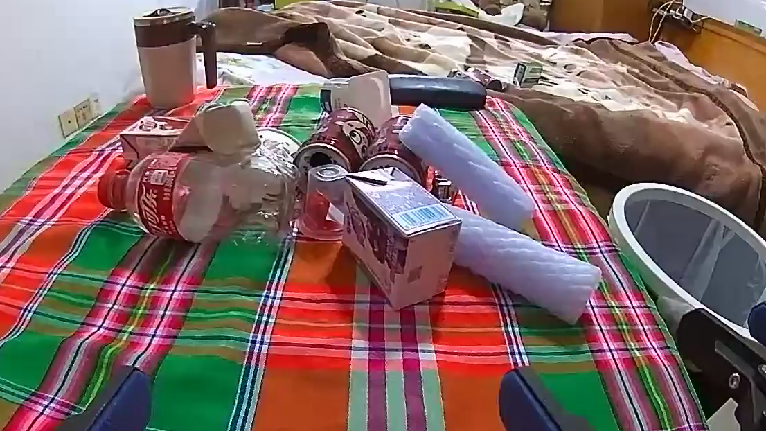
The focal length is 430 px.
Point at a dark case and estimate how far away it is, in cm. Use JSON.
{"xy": [437, 92], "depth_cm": 51.0}
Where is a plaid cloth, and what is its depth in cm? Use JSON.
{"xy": [208, 337], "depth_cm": 21.3}
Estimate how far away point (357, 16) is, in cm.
135.8
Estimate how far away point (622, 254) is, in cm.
26.8
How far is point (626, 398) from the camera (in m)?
0.172
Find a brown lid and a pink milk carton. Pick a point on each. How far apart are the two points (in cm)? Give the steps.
Brown lid: pixel (164, 31), depth ~ 46.6 cm
Pink milk carton: pixel (402, 240), depth ~ 20.4 cm
Difference in the image plane ~ 36.5 cm
Depth difference = 46.6 - 20.4 = 26.2 cm
Distance = sqrt(difference in the image plane**2 + depth difference**2) = sqrt(36.5**2 + 26.2**2) = 44.9 cm
